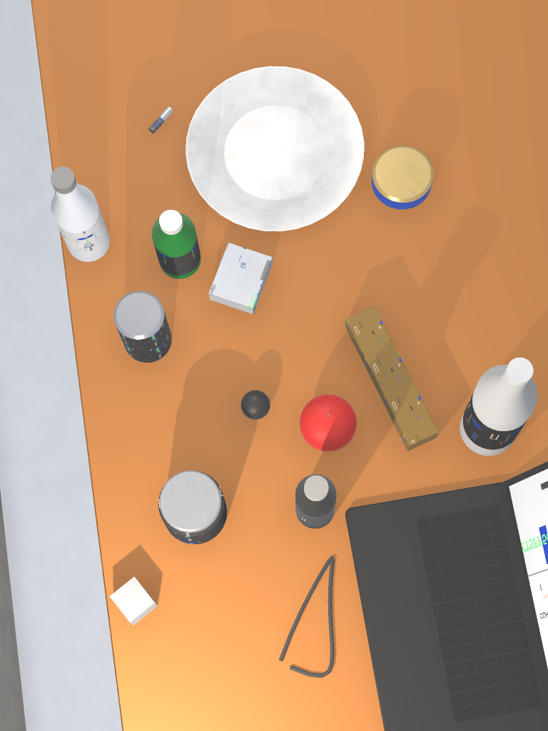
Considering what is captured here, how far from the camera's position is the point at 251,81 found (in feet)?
6.856

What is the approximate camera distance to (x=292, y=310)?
2015 millimetres

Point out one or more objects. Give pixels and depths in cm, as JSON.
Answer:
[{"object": "block", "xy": [133, 601], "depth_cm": 187.3}]

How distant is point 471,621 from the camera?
6.188 feet

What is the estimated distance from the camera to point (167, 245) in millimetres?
1921

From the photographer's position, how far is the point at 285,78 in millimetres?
2090

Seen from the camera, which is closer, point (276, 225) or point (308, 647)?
point (308, 647)

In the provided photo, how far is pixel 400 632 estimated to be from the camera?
188.5 centimetres

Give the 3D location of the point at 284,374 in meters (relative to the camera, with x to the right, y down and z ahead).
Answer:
(0.014, 0.012, 1.991)

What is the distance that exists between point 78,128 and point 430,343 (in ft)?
1.943

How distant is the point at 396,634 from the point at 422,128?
0.716 metres

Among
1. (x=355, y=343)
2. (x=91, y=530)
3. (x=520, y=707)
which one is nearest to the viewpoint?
(x=520, y=707)

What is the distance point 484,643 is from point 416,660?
0.299 ft

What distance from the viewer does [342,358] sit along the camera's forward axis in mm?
1996

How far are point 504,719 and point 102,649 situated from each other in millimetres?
1089

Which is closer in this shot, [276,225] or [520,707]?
[520,707]

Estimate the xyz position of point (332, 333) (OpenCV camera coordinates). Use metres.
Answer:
(0.081, -0.045, 2.006)

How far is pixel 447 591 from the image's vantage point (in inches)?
74.68
